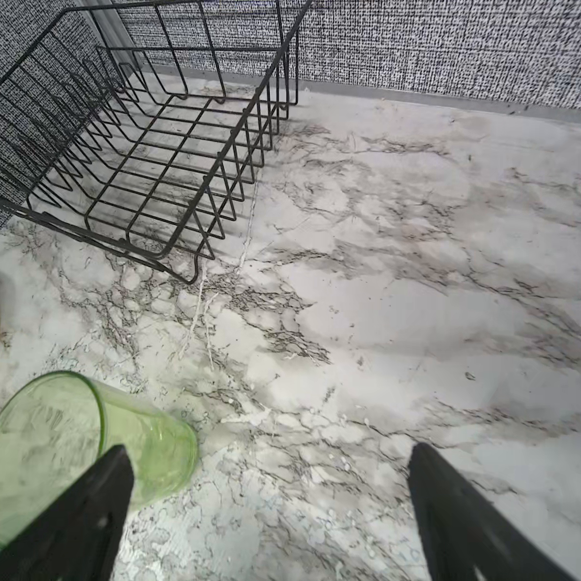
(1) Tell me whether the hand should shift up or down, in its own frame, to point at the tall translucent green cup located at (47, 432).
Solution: Down.
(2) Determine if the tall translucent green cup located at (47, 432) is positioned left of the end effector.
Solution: yes
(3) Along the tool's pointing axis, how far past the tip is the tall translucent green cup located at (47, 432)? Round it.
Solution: Approx. 8 cm.
